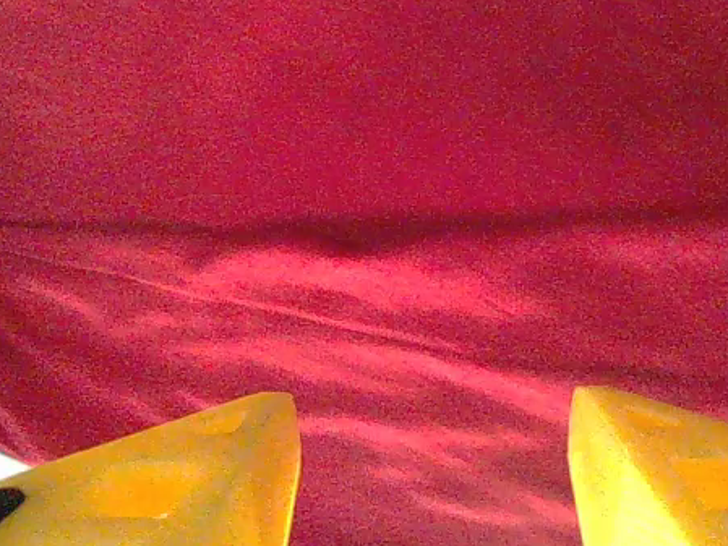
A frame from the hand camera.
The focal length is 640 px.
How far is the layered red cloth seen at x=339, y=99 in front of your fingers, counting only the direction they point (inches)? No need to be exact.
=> 3 in
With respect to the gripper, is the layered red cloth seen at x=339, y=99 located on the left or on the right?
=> left
